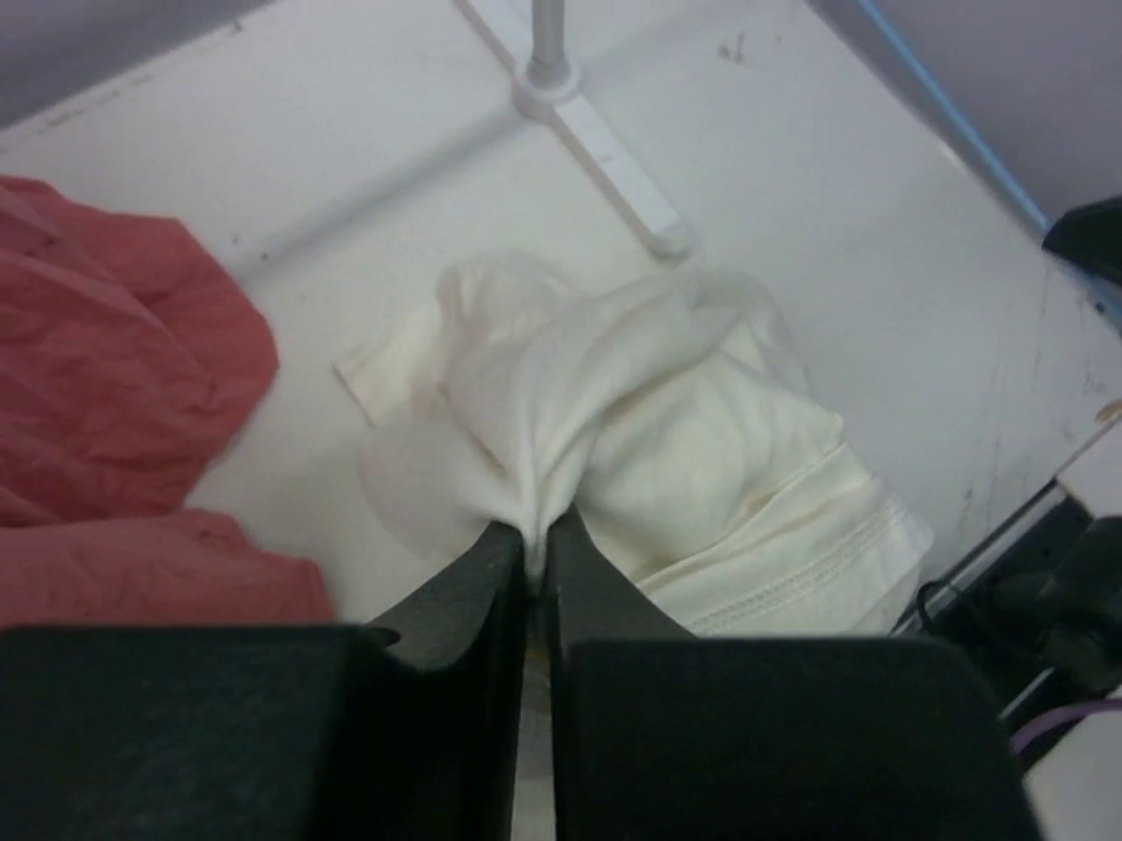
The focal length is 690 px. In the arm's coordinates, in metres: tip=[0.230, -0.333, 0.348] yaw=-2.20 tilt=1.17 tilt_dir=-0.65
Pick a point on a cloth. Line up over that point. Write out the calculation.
Cloth: at (649, 402)
Going straight down, the gripper lands at: (521, 619)
Error right in the image: about 0.027 m
Error up in the image: about 0.033 m
Image right, in the arm's axes = (cos(yaw), sin(yaw)) = (cos(-2.20), sin(-2.20)) = (-0.589, -0.808)
Image up, in the arm's axes = (-sin(yaw), cos(yaw)) = (0.808, -0.589)
Move = error right * image right + error up * image up = 0.027 * (-0.589, -0.808) + 0.033 * (0.808, -0.589) = (0.011, -0.041) m
Goal = tip + move = (0.230, -0.333) + (0.011, -0.041) = (0.241, -0.374) m
Distance to move = sqrt(0.011^2 + (-0.041)^2) = 0.042 m
Lined up before the move (within 0.02 m)? 0.042 >= 0.02, so no
